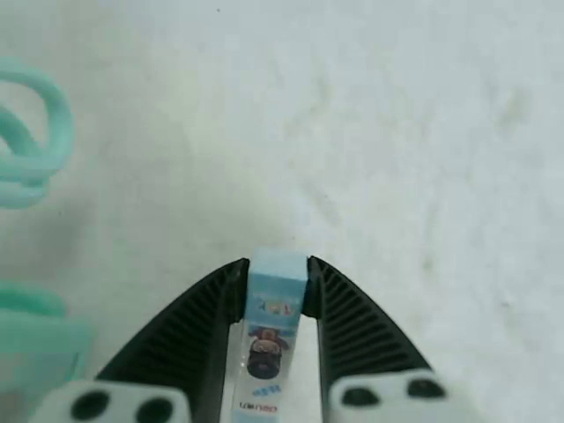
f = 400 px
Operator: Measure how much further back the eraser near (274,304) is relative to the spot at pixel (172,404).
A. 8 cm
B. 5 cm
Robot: B. 5 cm
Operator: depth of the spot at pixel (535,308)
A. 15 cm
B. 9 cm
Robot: A. 15 cm
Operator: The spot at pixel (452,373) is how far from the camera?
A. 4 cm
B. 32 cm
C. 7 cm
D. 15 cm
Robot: D. 15 cm
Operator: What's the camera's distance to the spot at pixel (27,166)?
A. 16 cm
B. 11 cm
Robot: A. 16 cm
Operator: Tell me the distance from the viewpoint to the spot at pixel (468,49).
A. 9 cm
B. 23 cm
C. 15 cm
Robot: C. 15 cm
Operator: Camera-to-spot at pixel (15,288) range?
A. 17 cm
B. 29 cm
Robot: A. 17 cm
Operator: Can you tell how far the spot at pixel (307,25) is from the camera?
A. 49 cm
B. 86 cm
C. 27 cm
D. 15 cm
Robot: D. 15 cm
